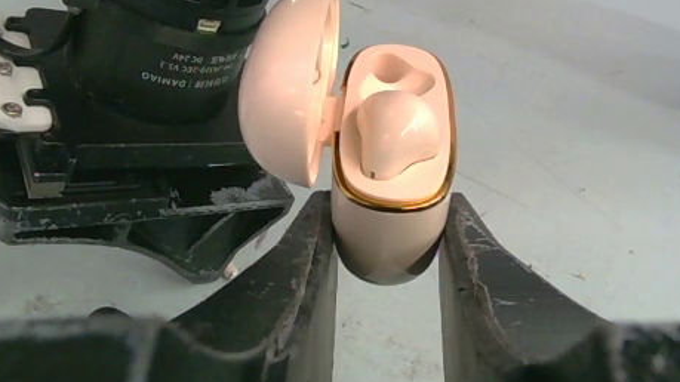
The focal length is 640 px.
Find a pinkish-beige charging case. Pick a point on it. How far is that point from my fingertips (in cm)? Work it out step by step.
Where the fingertips would meet: at (395, 204), depth ≈ 14.9 cm
Pinkish-beige charging case: at (385, 123), depth ≈ 10.9 cm
Forward = object depth - fingertip depth = 10.9 - 14.9 = -4.0 cm
Right of the fingertips ≈ -0.1 cm
Down from the fingertips ≈ -1.9 cm
Distance = √(forward² + right² + down²) = √((-4.0)² + (-0.1)² + (-1.9)²) = 4.4 cm
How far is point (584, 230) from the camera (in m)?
0.34
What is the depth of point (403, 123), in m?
0.11
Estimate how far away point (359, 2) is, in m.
0.47
